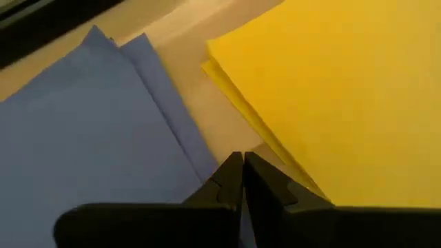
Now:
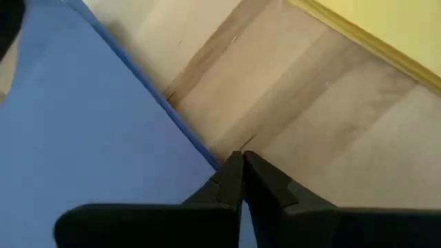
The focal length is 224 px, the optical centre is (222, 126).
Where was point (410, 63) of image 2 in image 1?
out of view
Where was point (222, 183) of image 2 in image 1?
on the gripper
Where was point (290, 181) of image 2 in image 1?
on the gripper
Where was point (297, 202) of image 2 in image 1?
on the gripper
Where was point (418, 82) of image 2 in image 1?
out of view
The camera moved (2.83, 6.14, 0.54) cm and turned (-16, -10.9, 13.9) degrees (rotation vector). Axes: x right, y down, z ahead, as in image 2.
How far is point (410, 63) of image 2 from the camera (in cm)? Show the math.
Same point in image 1: out of view, so can't triangulate
Estimated depth ≈ 9.1 cm
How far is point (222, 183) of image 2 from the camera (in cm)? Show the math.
Same point in image 1: it moves with the camera, so can't triangulate
Estimated depth ≈ 7.2 cm
